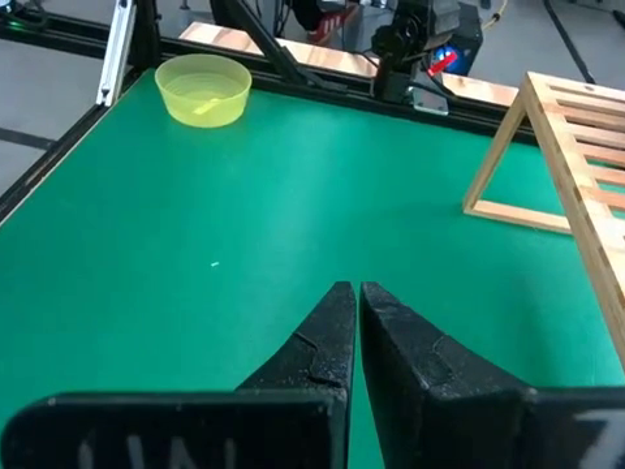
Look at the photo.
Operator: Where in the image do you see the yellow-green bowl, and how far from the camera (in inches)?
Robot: (203,90), 22.7 inches
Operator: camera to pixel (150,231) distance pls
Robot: 16.6 inches
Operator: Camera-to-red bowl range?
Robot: No red bowl in view
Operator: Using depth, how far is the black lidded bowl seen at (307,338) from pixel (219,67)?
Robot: Not in this picture
